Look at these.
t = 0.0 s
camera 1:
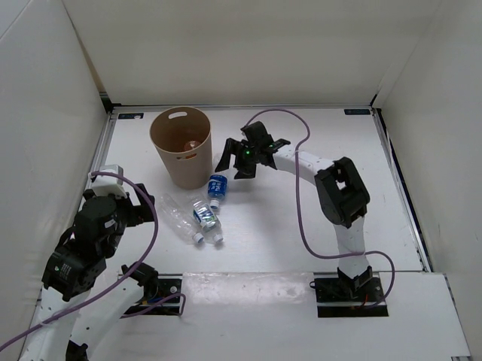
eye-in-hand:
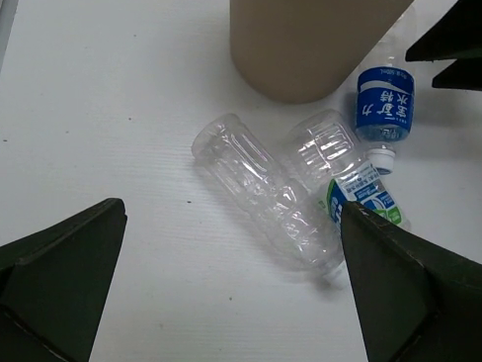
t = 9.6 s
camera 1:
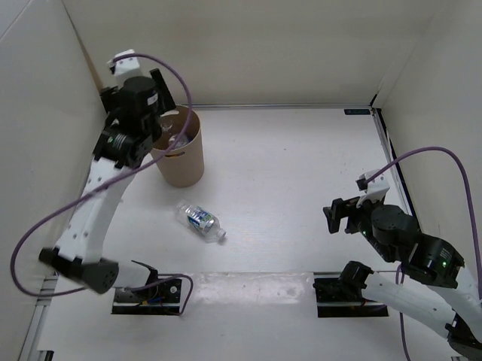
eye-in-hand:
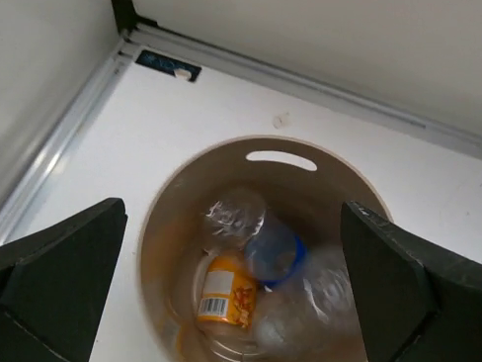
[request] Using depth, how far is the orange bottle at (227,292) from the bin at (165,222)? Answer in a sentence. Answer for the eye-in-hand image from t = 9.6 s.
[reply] My estimate is 11.3 cm.
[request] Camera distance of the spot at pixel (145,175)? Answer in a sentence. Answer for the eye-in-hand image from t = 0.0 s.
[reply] That's 43.2 cm.
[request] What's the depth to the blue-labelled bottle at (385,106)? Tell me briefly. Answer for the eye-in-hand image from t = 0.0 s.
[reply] Maybe 41.2 cm.
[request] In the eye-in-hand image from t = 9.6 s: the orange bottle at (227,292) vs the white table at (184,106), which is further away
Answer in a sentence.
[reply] The white table is deeper.
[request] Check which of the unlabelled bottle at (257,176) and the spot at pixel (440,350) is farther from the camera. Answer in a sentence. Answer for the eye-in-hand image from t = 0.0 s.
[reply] The unlabelled bottle at (257,176) is deeper.
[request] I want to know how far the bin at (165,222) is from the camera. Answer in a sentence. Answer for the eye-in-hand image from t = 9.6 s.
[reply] The bin at (165,222) sits about 31.5 cm away.
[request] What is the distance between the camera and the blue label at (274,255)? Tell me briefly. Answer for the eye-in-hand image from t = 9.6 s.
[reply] 38.5 cm.
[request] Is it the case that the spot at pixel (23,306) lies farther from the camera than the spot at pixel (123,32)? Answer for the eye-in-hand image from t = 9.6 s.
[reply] Nope
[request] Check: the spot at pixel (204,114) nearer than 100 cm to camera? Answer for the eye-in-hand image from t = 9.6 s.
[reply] Yep
